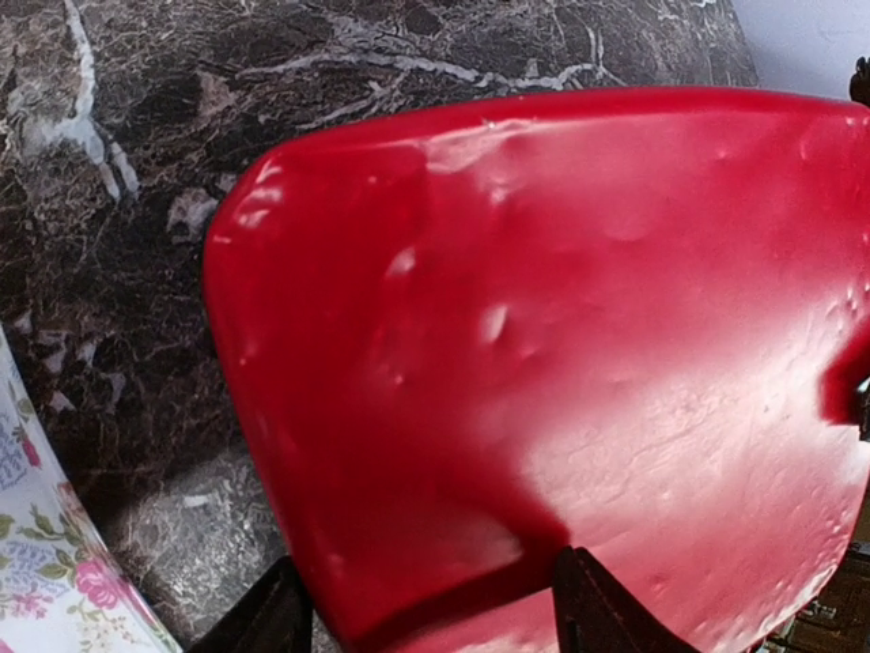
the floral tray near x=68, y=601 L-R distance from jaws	Left by 10.6 cm
